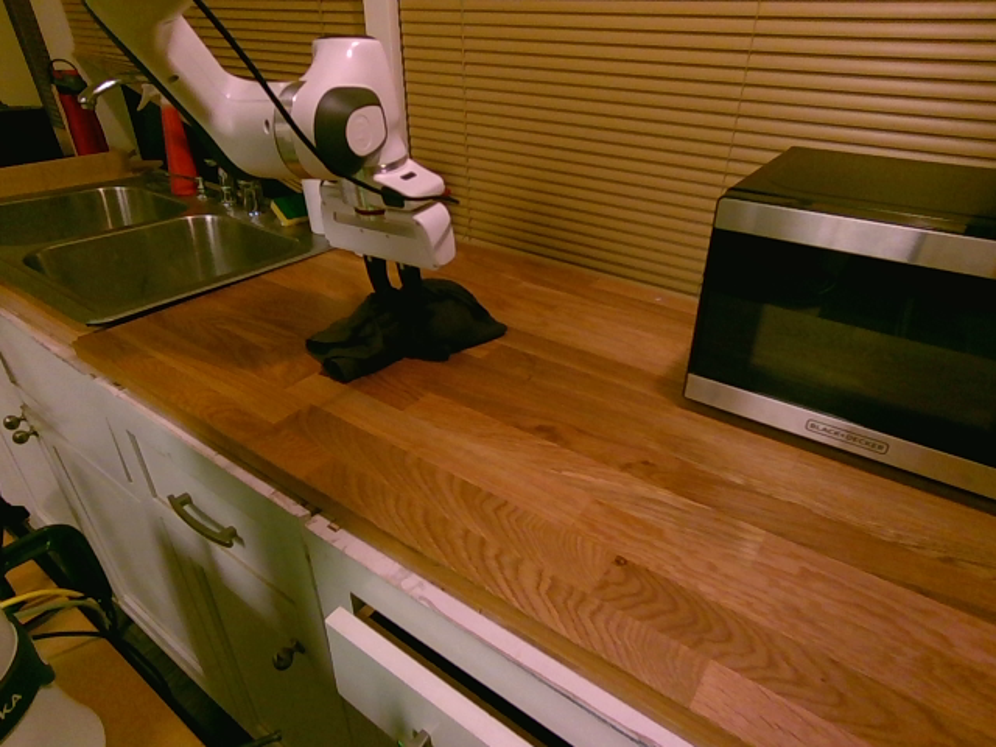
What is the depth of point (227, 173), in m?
0.648
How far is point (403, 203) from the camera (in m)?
0.682
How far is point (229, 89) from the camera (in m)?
0.606
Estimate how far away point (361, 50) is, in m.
0.625
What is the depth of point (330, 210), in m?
0.786
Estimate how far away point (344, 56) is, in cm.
61.4
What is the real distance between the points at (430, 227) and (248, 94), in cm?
22.1
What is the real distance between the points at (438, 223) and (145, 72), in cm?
30.6
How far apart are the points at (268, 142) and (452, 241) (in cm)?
22.4
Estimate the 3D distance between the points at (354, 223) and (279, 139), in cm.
19.1
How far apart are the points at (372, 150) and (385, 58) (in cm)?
11.0
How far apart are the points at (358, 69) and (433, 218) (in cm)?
16.7
